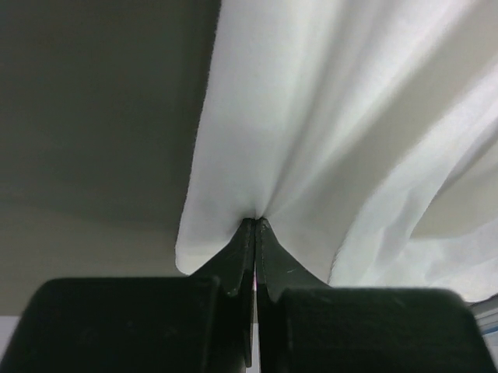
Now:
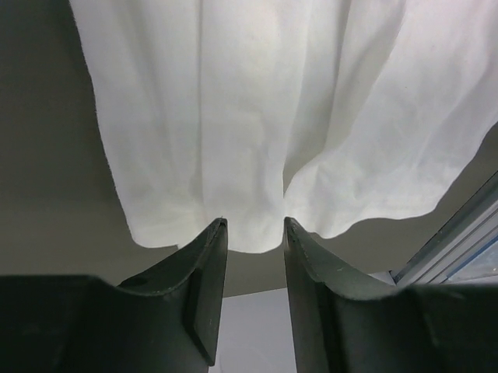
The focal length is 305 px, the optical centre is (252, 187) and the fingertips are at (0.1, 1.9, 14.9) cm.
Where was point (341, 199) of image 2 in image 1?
[410, 276]
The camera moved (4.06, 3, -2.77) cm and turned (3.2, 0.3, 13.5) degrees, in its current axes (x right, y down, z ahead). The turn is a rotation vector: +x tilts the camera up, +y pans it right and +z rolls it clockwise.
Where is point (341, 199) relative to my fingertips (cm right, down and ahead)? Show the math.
Same point in image 1: (410, 276)
Lens distortion: small
Corrected for the turn = (410, 276) rotated by (-3.2, -0.3, -13.5) degrees = (429, 254)
Parallax in x = 429 - 341 = 88 px
Pixels from centre = 429 - 252 = 177 px
Depth = (focal length * move right - pixels from centre * move ahead) / parallax = (305 * 4.06 - 177 * (-2.77)) / 88 = (1238.3 - (-490.29)) / 88 = 1728.59 / 88 = 19.6 cm
Right of the camera = (x - centre x) * depth / focal length = (341 - 252) * 19.6 / 305 = 5.7 cm
Down from the camera = (y - centre y) * depth / focal length = (199 - 187) * 19.6 / 305 = 0.8 cm
Offset = (right, down, depth) - fingertips = (5.7, 0.8, 19.6) - (0.1, 1.9, 14.9) = (5.6, -1.1, 4.7) cm
Between the fingers? no
